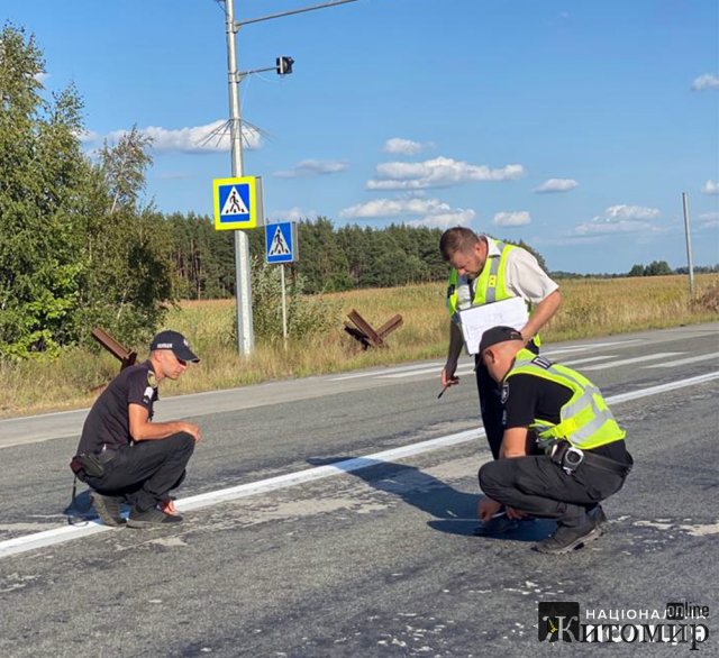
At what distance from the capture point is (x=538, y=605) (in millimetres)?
4500

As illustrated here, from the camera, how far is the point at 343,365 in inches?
786

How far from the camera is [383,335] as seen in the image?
22.7 metres

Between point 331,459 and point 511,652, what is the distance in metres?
4.57

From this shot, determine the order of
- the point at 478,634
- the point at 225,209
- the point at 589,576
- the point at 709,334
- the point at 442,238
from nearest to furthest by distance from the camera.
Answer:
1. the point at 478,634
2. the point at 589,576
3. the point at 442,238
4. the point at 225,209
5. the point at 709,334

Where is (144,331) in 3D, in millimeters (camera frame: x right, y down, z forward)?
(-5302, 69, 25031)

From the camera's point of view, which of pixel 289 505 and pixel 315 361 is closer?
pixel 289 505

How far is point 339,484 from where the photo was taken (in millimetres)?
7395

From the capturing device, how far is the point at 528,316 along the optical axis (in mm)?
5984

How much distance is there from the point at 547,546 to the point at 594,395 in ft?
2.73

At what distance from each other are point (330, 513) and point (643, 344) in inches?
635

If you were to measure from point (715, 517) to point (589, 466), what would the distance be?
1251 mm

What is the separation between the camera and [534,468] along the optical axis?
5.31m

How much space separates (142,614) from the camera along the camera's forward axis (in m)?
4.54

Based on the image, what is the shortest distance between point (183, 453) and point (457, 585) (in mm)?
2190

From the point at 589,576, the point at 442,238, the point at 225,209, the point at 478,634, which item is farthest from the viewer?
the point at 225,209

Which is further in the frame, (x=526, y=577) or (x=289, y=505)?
(x=289, y=505)

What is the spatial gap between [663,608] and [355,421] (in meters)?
6.61

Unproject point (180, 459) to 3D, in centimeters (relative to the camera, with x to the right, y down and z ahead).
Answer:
(-112, 81, 632)

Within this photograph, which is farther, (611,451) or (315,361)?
(315,361)

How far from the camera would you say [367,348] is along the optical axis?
2238 cm

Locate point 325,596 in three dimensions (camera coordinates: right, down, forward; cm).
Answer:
(-16, 124, 471)

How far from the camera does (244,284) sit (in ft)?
64.3
